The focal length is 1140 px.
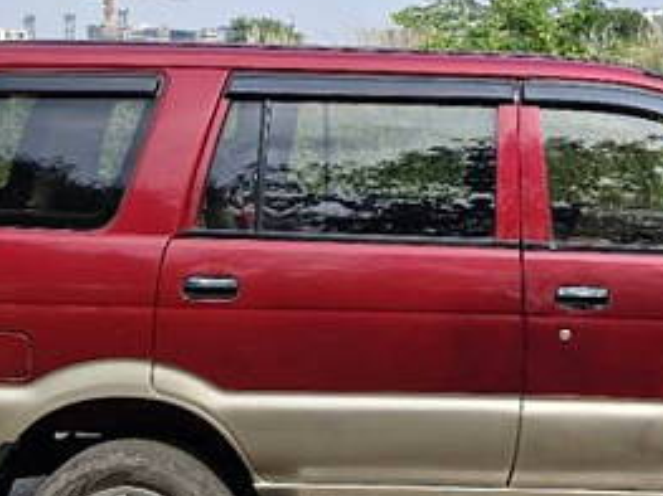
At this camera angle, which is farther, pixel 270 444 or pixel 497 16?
pixel 497 16

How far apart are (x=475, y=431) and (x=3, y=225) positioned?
171 centimetres

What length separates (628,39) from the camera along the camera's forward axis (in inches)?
492

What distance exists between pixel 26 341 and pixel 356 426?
111 cm

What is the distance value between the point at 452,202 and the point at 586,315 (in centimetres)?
59

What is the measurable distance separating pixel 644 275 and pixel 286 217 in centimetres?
121

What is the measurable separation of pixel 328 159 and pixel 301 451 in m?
0.98

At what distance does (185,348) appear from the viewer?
387 centimetres

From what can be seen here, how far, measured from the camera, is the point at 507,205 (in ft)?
12.5

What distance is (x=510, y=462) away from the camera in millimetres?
3797

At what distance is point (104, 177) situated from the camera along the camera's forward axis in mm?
4000

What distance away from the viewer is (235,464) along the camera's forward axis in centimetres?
407

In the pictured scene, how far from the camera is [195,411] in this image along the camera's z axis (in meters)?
3.89

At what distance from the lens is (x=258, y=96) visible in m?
4.00

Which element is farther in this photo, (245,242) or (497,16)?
(497,16)

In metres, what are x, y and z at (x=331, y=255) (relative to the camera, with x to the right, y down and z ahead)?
(0.00, 0.02, 3.82)

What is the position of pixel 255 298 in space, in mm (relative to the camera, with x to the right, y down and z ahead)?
(-238, 160, 3825)

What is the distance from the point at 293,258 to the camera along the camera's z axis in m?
3.83

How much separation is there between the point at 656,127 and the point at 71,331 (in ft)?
6.82

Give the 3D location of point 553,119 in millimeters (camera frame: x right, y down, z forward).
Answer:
(768, -444, 3888)
